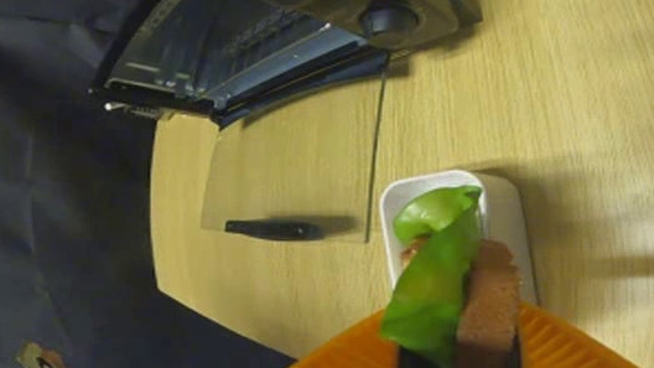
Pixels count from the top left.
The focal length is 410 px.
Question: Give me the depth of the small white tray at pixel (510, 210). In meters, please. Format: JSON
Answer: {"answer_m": 0.214}

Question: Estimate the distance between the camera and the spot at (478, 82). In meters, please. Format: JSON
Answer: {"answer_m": 0.257}

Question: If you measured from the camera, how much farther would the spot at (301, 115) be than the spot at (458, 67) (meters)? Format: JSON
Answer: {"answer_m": 0.128}

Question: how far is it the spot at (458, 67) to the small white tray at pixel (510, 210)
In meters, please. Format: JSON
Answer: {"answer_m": 0.129}

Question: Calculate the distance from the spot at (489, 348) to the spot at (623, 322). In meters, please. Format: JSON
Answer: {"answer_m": 0.148}

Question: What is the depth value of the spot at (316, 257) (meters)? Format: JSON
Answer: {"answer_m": 0.356}

